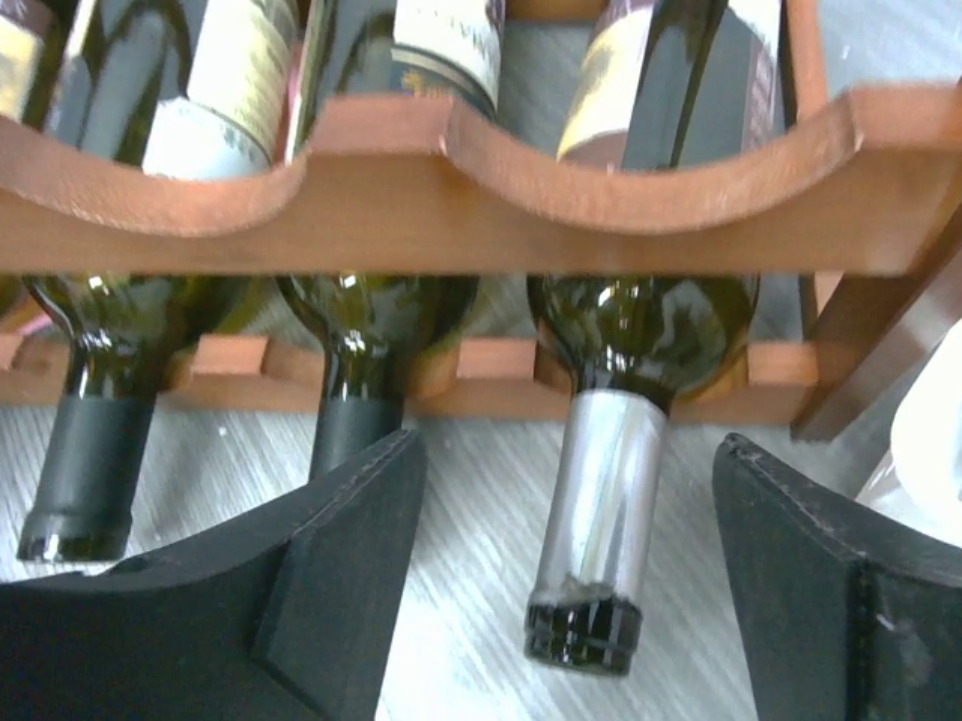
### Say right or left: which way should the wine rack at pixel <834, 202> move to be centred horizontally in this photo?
left

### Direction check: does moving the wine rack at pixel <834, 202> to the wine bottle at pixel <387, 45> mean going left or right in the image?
left

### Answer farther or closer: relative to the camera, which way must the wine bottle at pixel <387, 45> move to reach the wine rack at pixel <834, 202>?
closer

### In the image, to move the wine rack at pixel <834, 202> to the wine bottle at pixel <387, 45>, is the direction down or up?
up

